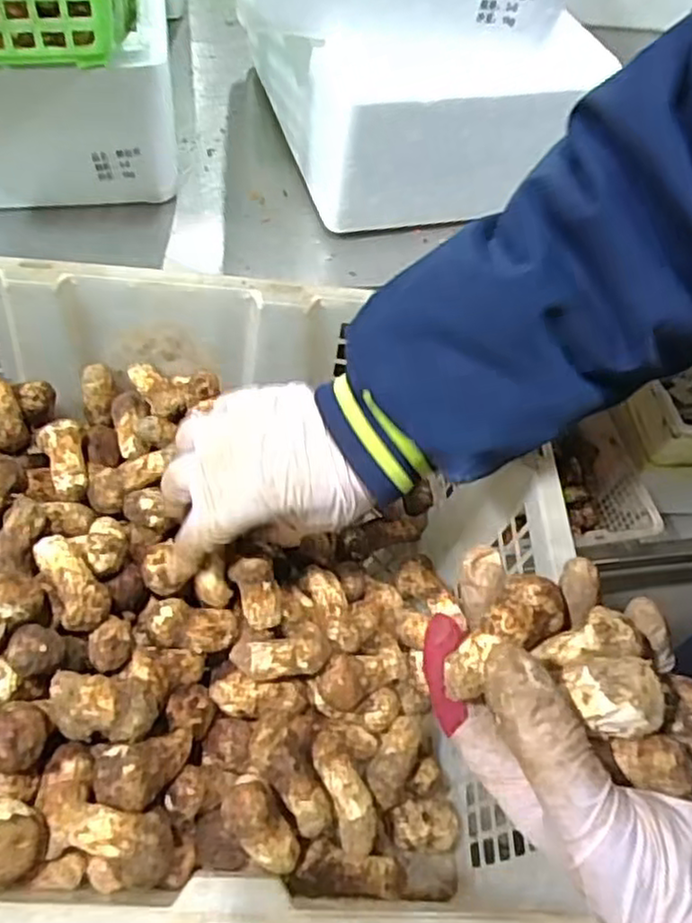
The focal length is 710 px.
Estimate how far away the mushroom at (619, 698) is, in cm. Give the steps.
Opposite edges: (562, 685), (664, 686)
Physical size ≈ 3.6 cm
Apparent size = √((664 − 562)² + (686 − 685)²) = 102 px
Depth = focal length × physical size ÷ apparent size = 710 × 3.6 ÷ 102 = 25.1 cm
